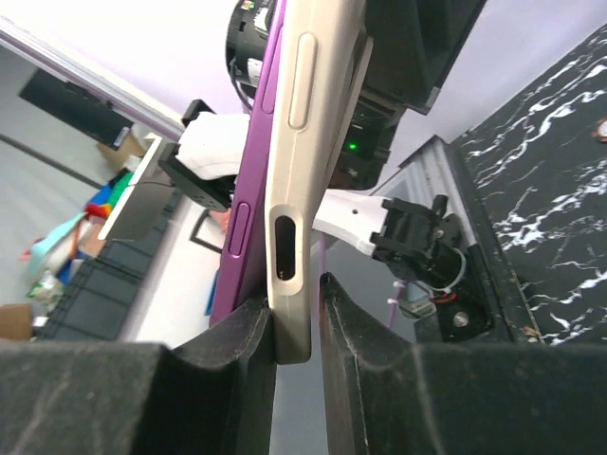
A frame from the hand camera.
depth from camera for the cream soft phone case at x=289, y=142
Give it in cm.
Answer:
About 8.0 cm
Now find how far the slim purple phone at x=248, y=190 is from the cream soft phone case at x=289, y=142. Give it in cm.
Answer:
About 2.3 cm
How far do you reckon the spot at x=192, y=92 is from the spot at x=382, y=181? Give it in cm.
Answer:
About 41.8 cm
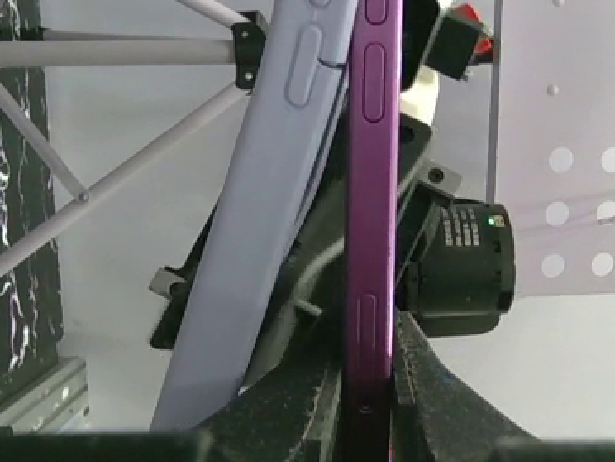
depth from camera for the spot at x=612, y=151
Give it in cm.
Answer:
About 48.7 cm
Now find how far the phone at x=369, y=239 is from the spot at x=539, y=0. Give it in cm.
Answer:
About 43.0 cm
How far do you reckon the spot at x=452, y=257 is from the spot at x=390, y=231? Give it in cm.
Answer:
About 20.3 cm
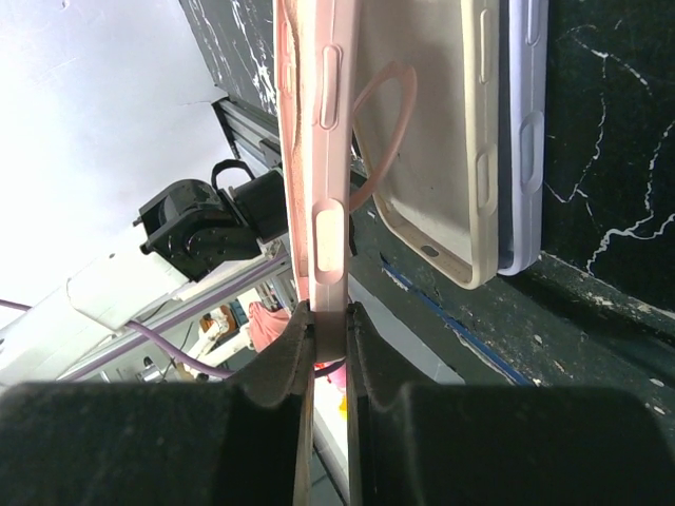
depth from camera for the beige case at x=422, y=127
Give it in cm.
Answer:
About 16.0 cm
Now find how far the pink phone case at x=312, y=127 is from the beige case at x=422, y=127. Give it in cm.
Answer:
About 7.3 cm
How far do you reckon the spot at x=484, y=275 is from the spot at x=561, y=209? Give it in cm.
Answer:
About 3.6 cm
